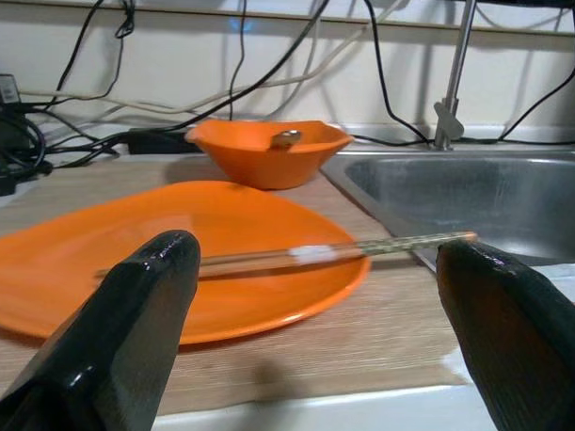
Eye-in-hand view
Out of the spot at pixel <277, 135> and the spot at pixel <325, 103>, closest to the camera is the spot at pixel <277, 135>.
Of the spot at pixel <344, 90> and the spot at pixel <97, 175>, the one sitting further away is the spot at pixel <344, 90>.
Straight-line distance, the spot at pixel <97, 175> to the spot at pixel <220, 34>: 29.5 cm.
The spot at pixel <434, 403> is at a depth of 16.1 cm.
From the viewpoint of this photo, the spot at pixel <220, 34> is 58.8 cm away.
